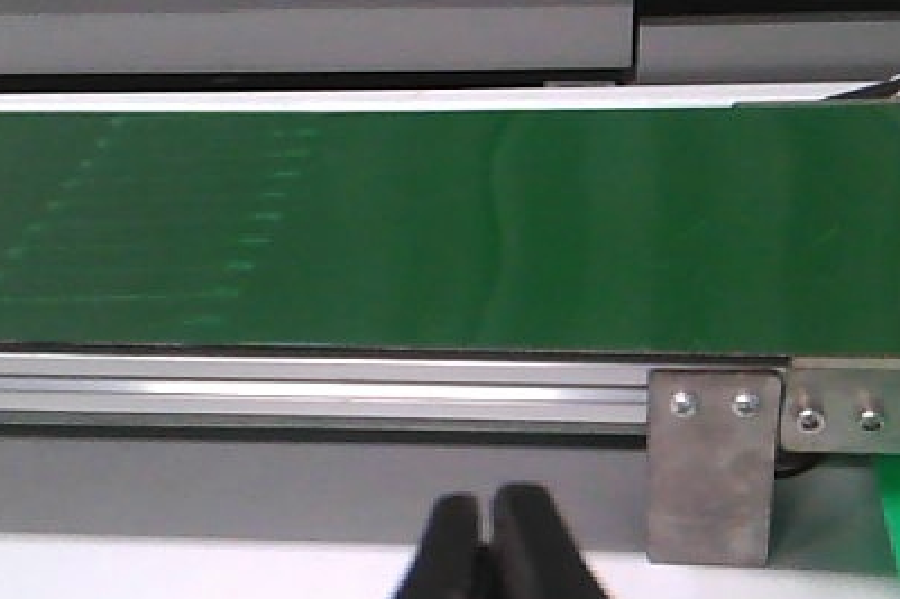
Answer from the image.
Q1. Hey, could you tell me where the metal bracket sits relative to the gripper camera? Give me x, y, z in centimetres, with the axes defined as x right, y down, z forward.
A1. (5.5, 3.7, 28.7)

